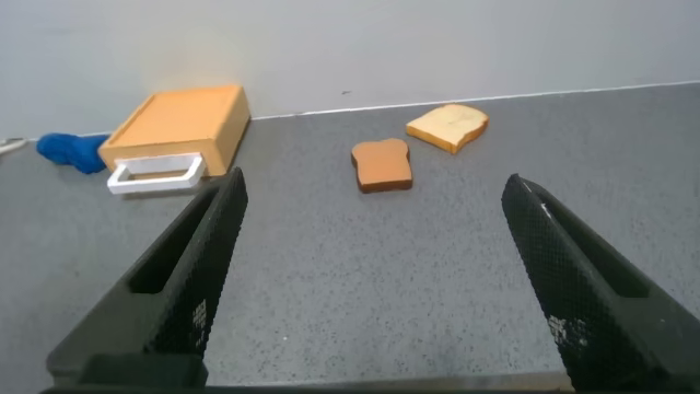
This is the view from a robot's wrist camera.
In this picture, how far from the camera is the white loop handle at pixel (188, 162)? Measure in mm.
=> Somewhere near 589 mm.
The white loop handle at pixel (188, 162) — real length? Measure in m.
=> It measures roughly 0.152 m.
